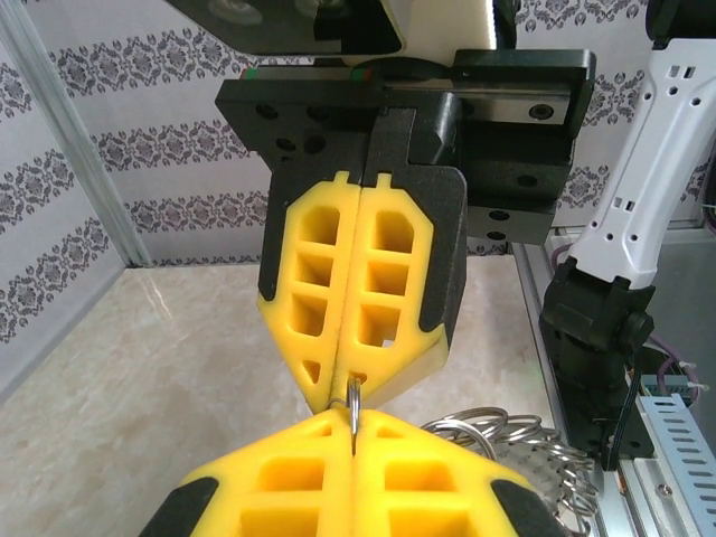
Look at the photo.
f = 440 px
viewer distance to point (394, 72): 12.0 cm
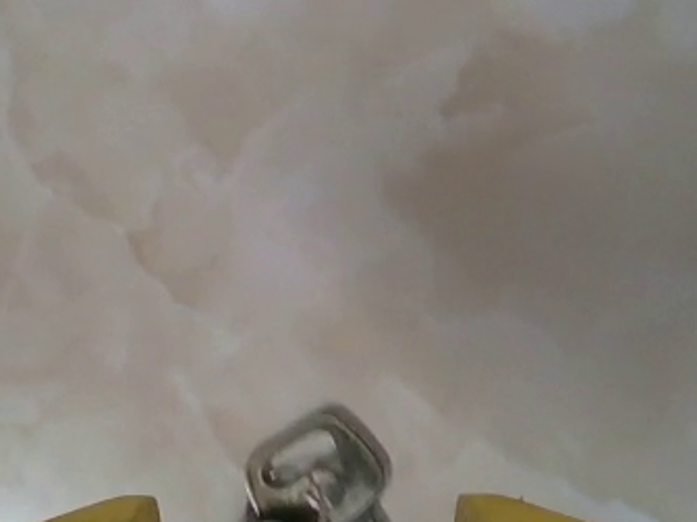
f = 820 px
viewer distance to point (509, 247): 15.3 cm
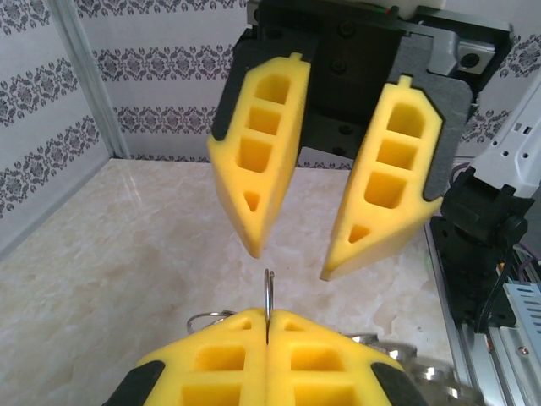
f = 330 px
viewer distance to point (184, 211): 63.7 cm
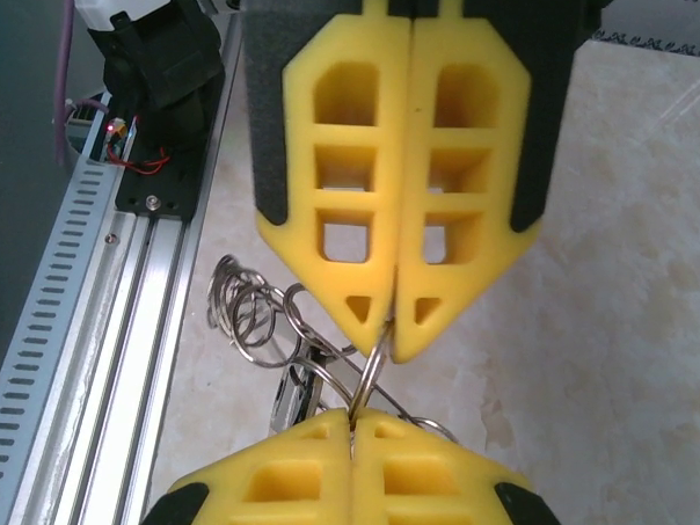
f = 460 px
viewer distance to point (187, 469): 34.6 cm
